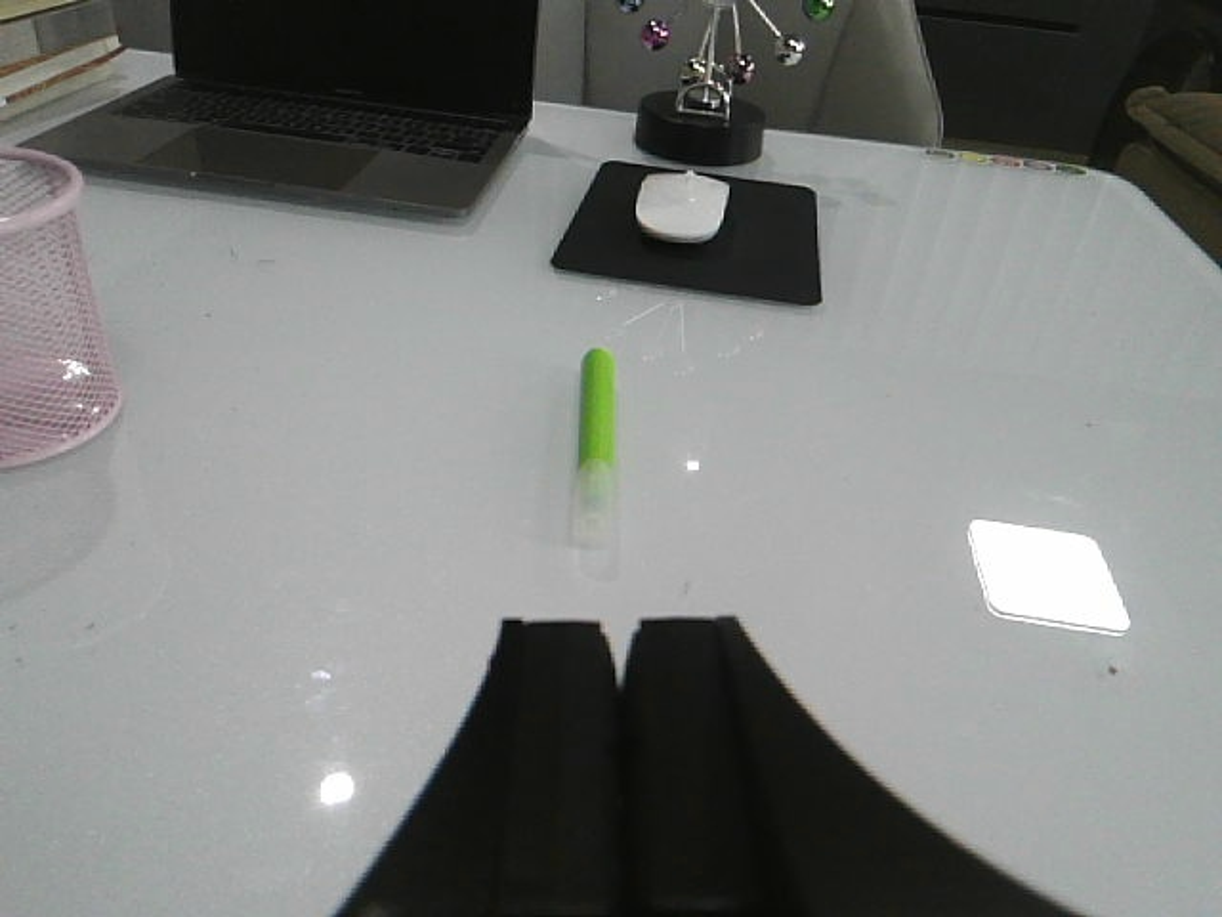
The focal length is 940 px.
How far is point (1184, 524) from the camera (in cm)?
40.7
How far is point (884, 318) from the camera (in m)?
0.550
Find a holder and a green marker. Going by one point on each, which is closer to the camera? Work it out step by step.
Holder: at (41, 304), depth ≈ 34.9 cm
Green marker: at (598, 432), depth ≈ 40.2 cm
Comparison: 34.9 < 40.2
Closer to the camera: holder
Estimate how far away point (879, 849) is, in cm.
7.5
